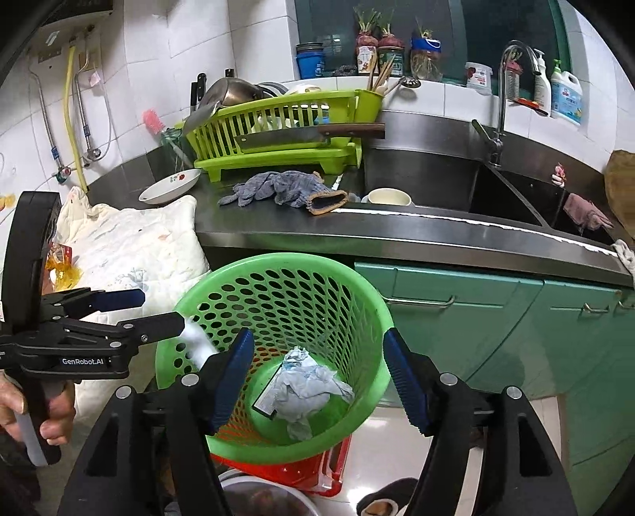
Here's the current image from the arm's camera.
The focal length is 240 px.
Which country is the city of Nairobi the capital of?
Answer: Kenya
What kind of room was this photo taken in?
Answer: It was taken in a kitchen, beside a counter with a built-in sink.
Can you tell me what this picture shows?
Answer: It shows a black gripper with blue-tipped jaws held over a green basket containing crumpled material, next to a kitchen counter and sink.
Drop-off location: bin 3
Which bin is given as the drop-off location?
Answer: Bin 3
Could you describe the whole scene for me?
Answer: A hand-held black gripper with blue tips reaches toward a round green basket with crumpled white material inside. Behind it is a dark kitchen counter with a green dish rack, a pair of grey gloves, a small bowl and a sink with a curved tap. Green cabinets sit below the counter, and white tiles and a window with jars on its sill are behind it.
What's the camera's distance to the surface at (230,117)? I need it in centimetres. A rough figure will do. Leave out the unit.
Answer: 41
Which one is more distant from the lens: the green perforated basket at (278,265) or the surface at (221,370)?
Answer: green perforated basket at (278,265)
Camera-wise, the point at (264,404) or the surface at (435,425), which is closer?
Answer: surface at (435,425)
